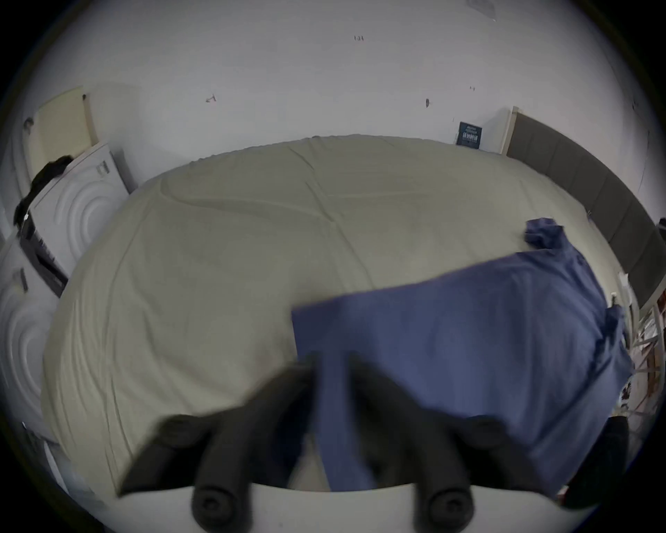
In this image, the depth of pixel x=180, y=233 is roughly 28.1 centimetres.
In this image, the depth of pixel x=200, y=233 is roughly 27.3 centimetres.
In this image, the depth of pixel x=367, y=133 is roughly 77.1 centimetres.
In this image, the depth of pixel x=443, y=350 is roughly 15.3 centimetres.
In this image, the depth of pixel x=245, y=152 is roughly 61.3 centimetres.
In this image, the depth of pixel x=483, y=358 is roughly 14.3 centimetres.
